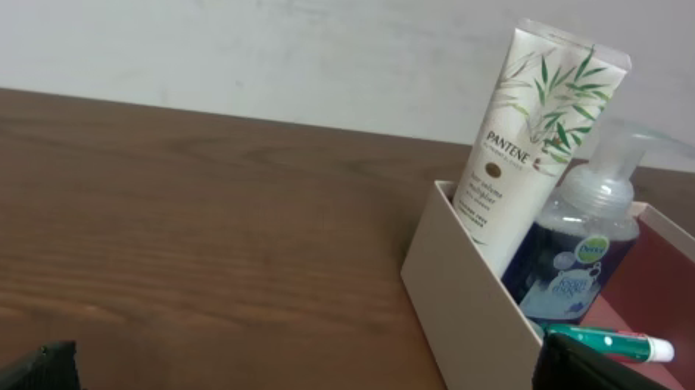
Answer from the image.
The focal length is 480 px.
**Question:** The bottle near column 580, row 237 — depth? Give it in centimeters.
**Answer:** 31.7 centimeters

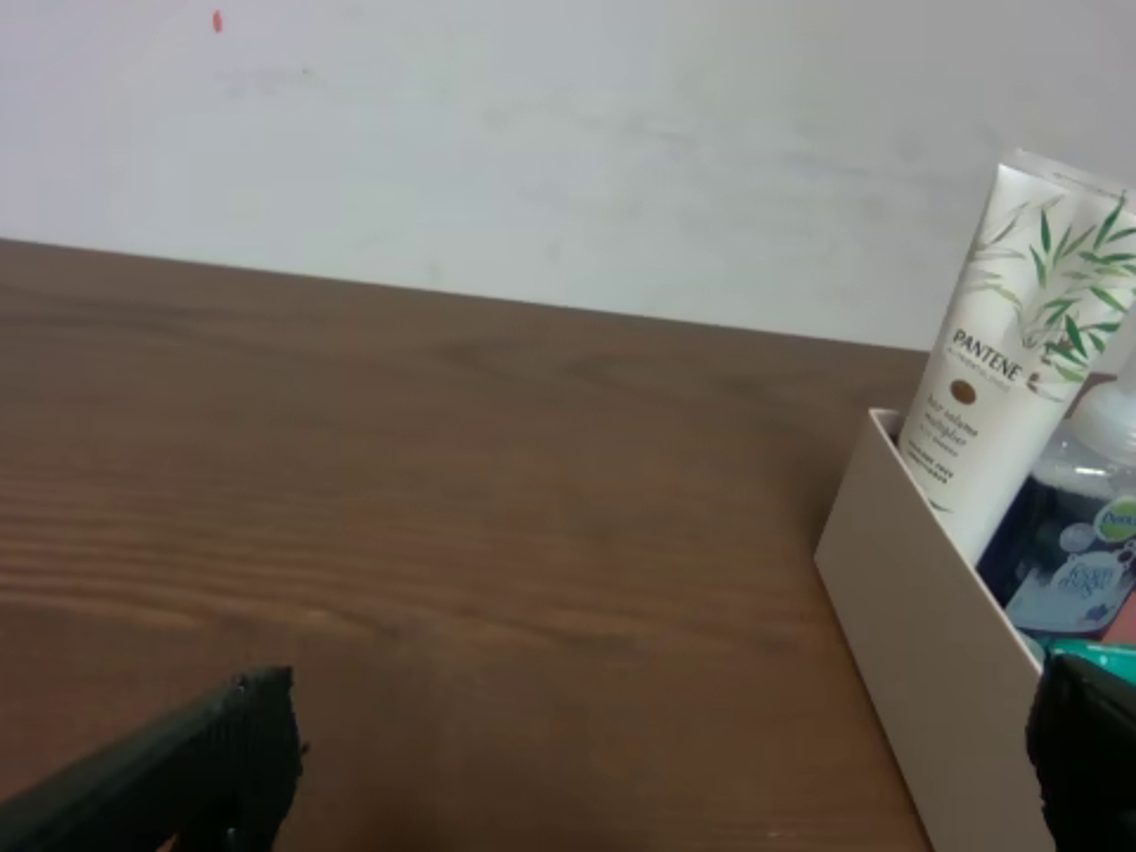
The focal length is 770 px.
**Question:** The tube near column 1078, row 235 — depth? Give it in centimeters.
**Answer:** 26.1 centimeters

